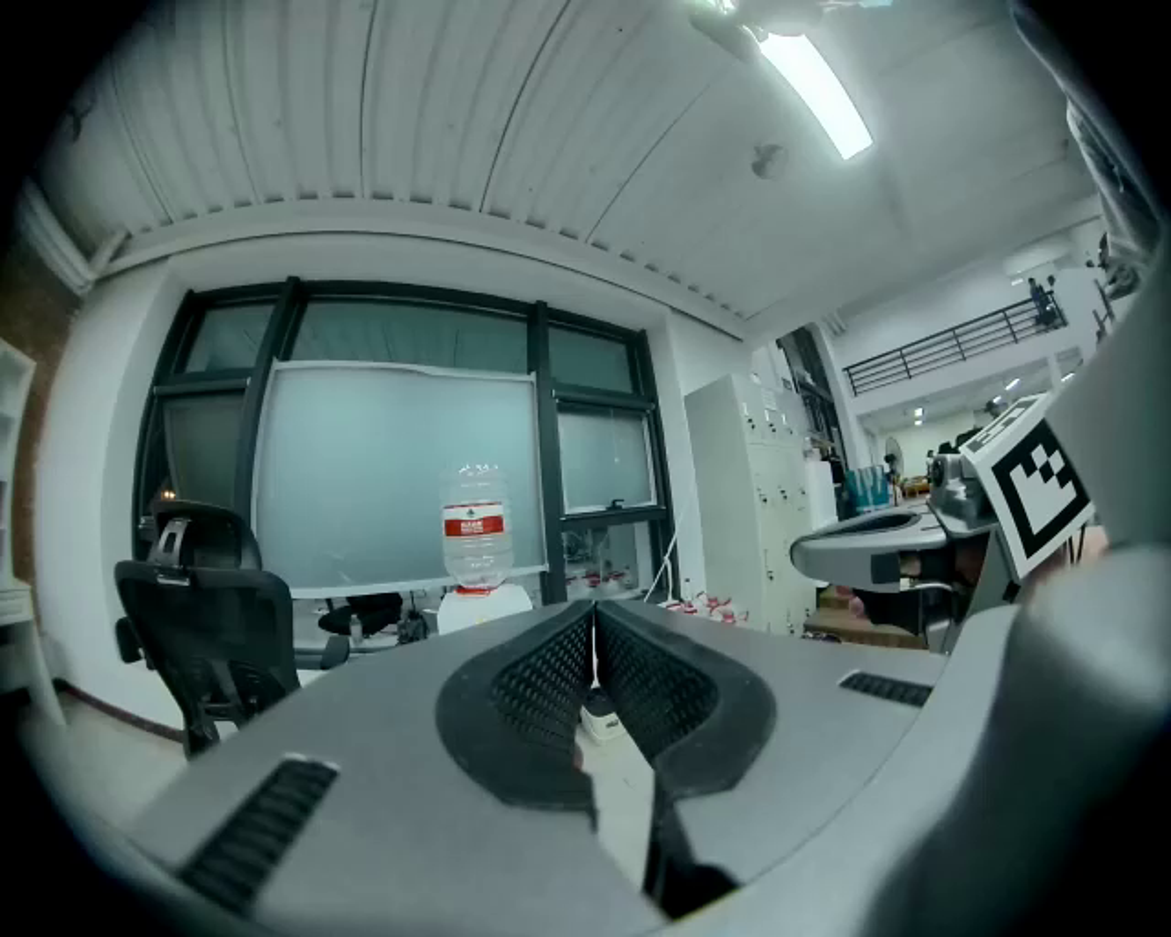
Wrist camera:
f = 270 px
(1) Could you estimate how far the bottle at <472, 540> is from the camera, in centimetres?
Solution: 78.5
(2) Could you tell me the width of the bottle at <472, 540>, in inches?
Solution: 8.1
